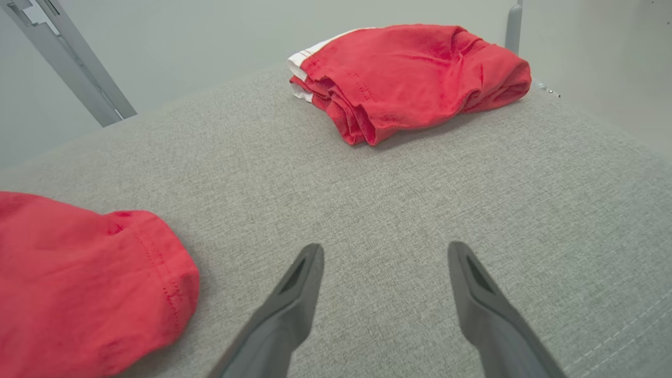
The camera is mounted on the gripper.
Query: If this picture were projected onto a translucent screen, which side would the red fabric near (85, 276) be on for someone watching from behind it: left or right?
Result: right
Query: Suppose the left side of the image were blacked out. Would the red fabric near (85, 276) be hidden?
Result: yes
